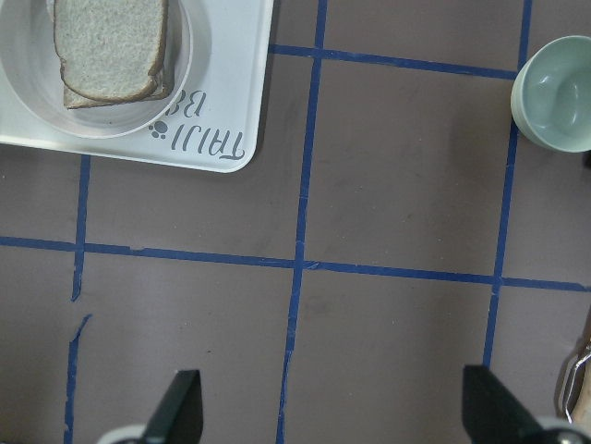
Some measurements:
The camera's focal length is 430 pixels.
* **forward TCP travel left to the bread seen at 109,41:** 10.9in
* **the bread seen at 109,41 sideways distance from gripper:** 7.7in left
